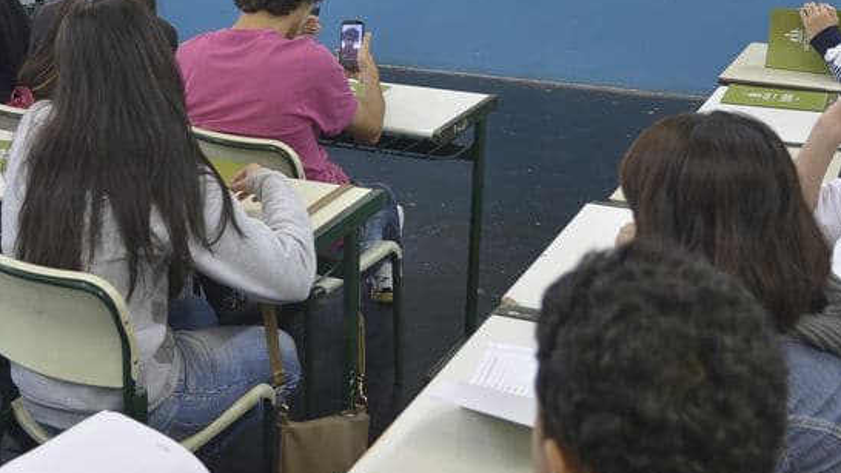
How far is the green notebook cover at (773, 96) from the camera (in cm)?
369.9
